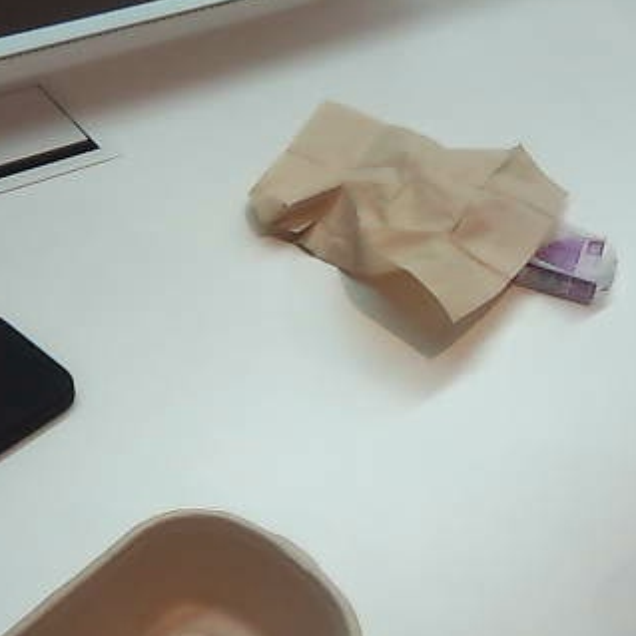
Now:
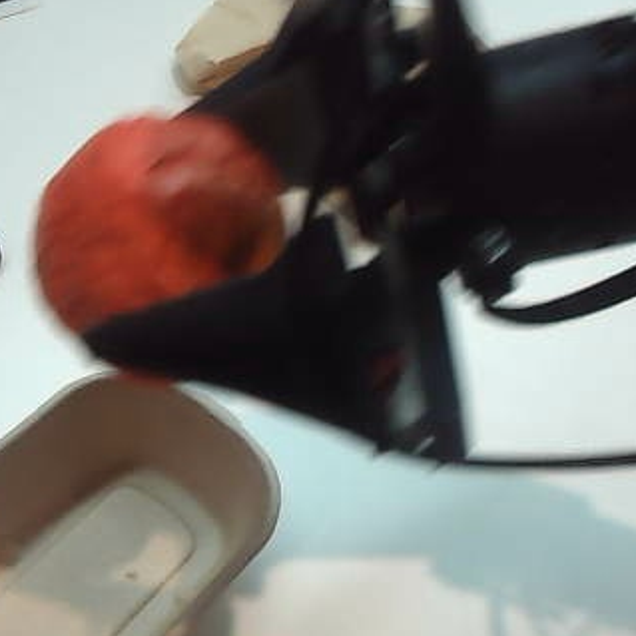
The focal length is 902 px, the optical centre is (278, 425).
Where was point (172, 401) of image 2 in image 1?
[246, 542]
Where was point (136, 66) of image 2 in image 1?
[209, 210]
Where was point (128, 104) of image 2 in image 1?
[201, 246]
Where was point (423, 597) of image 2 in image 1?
out of view
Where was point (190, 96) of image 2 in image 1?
[263, 237]
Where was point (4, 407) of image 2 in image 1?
[72, 546]
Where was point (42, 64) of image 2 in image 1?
[119, 210]
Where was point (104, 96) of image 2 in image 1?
[178, 239]
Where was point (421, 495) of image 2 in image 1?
out of view
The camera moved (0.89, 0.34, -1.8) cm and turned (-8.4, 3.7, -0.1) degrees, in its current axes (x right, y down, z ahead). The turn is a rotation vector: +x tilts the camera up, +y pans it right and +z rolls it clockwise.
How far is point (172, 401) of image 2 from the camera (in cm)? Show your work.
Same point in image 1: (246, 542)
Lens distortion: small
With the camera's turn undone = (246, 542) rotated by (8.4, -3.7, 0.1) degrees = (188, 409)
Disparity in x = 188 - 172 = 16 px
Pixels from centre = 188 - 278 = -90 px
Depth = (focal length * move right - pixels from centre * move ahead) / disparity = (902 * 0.89 - (-90) * (-1.8)) / 16 = (802.78 - 162) / 16 = 640.78 / 16 = 40.0 cm
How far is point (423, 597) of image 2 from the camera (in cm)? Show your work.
Same point in image 1: out of view, so can't triangulate
Depth: about 41.3 cm
